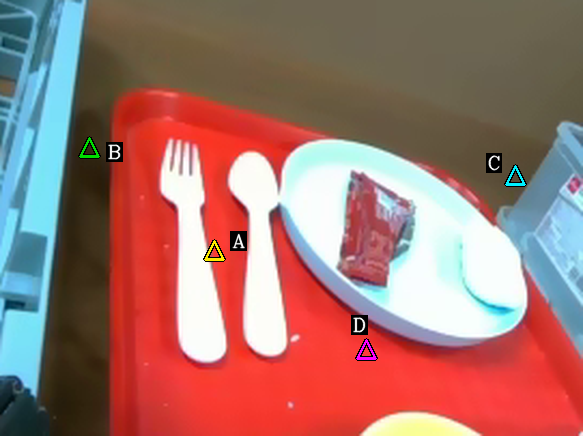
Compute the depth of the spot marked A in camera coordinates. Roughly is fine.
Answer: Maybe 39 cm.
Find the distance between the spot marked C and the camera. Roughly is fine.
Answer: Depth: 68 cm.
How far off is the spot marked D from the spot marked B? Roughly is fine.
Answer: Estimated: 20 cm.
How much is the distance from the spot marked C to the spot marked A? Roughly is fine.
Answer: Looks like 40 cm.
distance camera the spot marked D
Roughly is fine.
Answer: I'd estimate 38 cm.
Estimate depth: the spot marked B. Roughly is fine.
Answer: Roughly 42 cm from the viewpoint.
